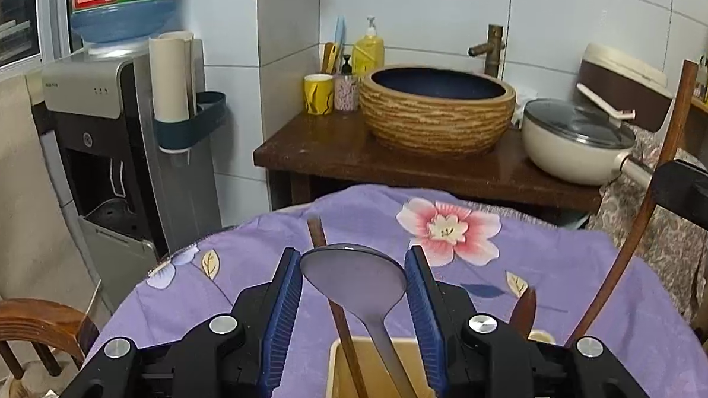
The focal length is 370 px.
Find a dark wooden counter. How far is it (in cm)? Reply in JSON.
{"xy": [332, 155], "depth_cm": 80.9}
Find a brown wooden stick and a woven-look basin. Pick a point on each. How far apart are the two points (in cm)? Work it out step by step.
Brown wooden stick: pixel (350, 351), depth ≈ 19.8 cm
Woven-look basin: pixel (436, 108), depth ≈ 70.7 cm
Offset across the image ≈ 27.5 cm
Depth offset = 70.7 − 19.8 = 50.9 cm
Total distance = √(offset across the image² + depth offset²) = √(27.5² + 50.9²) = 57.9 cm
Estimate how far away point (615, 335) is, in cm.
32.9
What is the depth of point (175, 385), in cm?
5.5
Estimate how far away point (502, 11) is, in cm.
96.7
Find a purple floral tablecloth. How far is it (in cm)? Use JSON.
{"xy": [564, 280], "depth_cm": 42.8}
